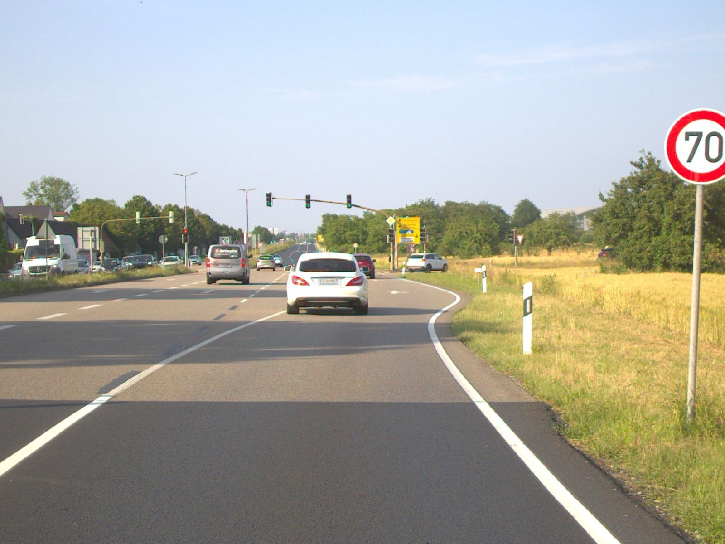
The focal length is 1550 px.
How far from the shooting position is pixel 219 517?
8920mm

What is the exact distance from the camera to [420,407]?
15.0m

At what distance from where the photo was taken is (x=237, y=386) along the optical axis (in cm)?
1689

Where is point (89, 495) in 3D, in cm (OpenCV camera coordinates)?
(-168, 136, 955)

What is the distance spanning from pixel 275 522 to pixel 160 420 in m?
5.15

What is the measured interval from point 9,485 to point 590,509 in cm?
368

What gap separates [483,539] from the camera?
8318 millimetres

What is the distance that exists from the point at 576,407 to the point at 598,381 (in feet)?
8.45

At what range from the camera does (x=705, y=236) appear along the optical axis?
67.5 m

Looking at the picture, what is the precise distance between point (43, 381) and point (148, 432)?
16.0ft

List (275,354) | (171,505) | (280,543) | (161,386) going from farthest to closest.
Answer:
1. (275,354)
2. (161,386)
3. (171,505)
4. (280,543)

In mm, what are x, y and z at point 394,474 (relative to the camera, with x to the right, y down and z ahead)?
(219, 1361, 10518)

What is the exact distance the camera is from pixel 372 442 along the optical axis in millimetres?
12373

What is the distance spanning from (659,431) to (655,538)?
424 cm

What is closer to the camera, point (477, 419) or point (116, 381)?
point (477, 419)

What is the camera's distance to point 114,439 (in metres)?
12.3

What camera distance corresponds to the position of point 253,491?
32.2ft

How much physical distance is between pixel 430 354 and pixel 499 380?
14.8 feet

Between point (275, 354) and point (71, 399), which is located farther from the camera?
point (275, 354)

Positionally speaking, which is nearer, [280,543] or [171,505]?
[280,543]

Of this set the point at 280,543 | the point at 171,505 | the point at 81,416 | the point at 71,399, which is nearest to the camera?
the point at 280,543

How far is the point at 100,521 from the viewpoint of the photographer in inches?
339

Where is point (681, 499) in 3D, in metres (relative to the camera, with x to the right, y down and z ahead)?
(2.02, 1.43, 9.86)
